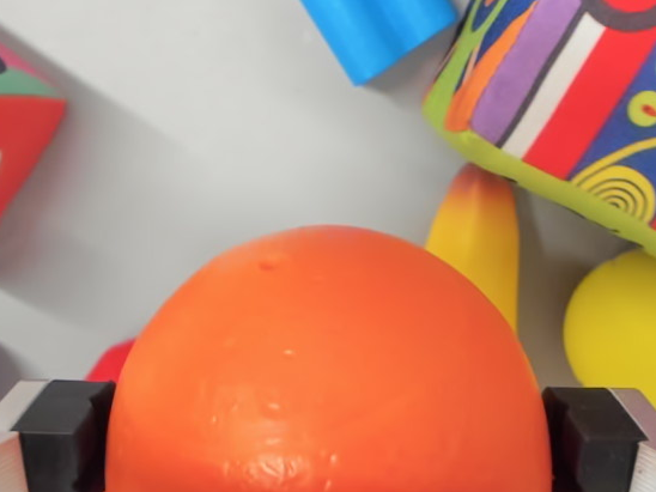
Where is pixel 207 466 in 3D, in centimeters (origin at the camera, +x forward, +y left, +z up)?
(7.7, 1.5, -2.8)

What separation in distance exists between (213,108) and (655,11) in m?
0.140

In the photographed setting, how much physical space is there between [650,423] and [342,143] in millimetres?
146

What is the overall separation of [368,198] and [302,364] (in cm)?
14.8

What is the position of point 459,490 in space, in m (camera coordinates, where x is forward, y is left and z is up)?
(0.078, -0.017, -0.031)

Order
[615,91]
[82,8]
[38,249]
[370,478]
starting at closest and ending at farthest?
[370,478], [615,91], [82,8], [38,249]

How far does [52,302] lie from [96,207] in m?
0.043

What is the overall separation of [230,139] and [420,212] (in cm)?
7.4

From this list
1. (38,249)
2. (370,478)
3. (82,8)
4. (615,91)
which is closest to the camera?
(370,478)

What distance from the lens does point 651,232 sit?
0.482 ft

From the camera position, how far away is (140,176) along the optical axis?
0.730 ft

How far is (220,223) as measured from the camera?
0.745ft

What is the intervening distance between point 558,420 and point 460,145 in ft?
0.232

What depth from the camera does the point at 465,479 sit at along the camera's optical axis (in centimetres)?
7.8

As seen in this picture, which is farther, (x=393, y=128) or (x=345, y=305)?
(x=393, y=128)

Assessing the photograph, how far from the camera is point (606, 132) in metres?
0.138

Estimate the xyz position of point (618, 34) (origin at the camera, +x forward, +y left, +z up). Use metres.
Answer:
(0.131, -0.063, 0.046)

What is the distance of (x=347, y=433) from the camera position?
77 mm

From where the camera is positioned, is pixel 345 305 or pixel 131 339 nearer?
pixel 345 305

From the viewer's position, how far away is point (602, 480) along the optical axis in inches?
3.59

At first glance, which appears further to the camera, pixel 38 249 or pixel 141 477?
pixel 38 249

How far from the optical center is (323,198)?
0.734 ft

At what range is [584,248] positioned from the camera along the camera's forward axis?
22.8cm
